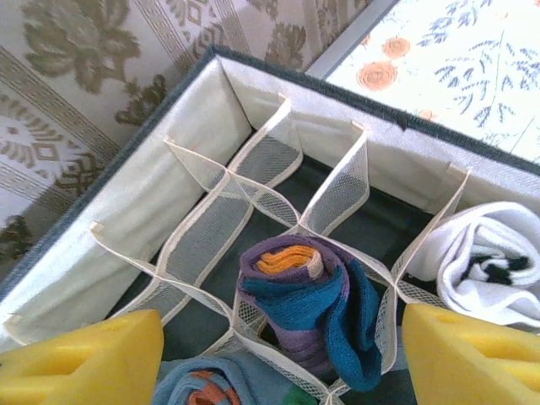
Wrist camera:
**Is the list [the grey-blue sock near 211,383, the purple sock near 295,296] already sorted by image x from largest to smallest, with x growing rightward?**
no

**If a cover slid in from the right edge of the image, would the purple sock near 295,296 be hidden after or before the white sock near 485,261?**
after

**If this photo were rotated a quarter turn clockwise, which part would the white sock near 485,261 end up in, bottom or top?**
bottom

**If this photo were flipped horizontally, which side would the grey fabric box near 126,195 be on, right or left?**
right

**With y growing downward, would a filter keeping objects whose y is smaller than the y of the grey-blue sock near 211,383 keep the purple sock near 295,296?**
yes

